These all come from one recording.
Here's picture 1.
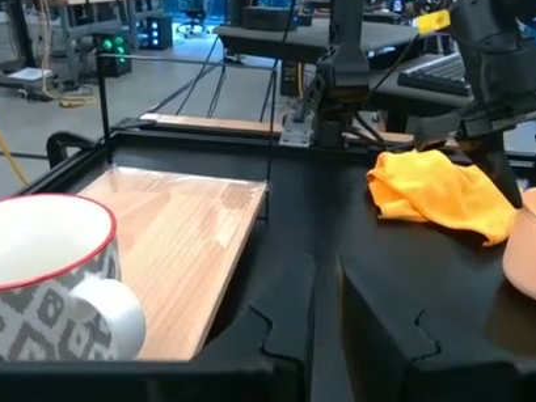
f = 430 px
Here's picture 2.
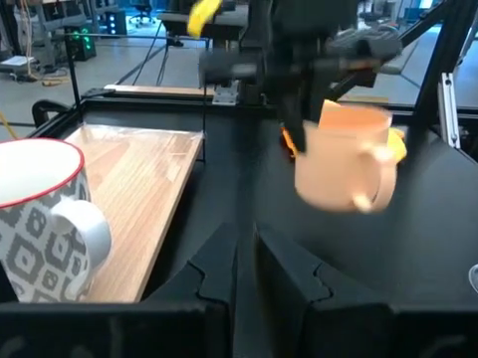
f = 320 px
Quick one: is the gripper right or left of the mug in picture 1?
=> right
